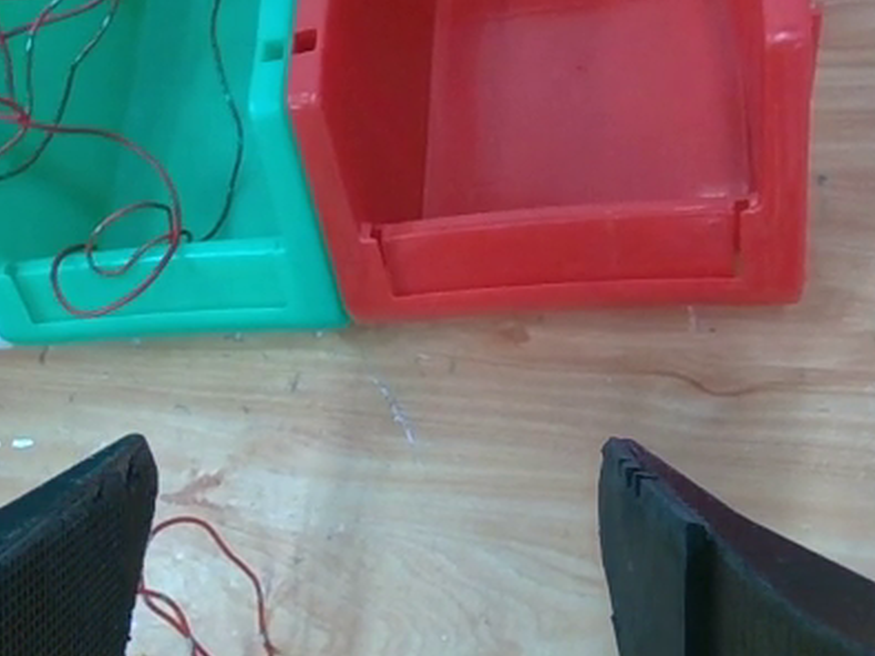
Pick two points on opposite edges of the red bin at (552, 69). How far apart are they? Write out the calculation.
Physical span ≈ 12.1 cm
Opposite edges: (291, 67), (814, 67)
Span in pixels = 814 - 291 = 523 px
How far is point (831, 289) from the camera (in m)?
0.256
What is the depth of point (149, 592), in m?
0.296
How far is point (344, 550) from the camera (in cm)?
27.9
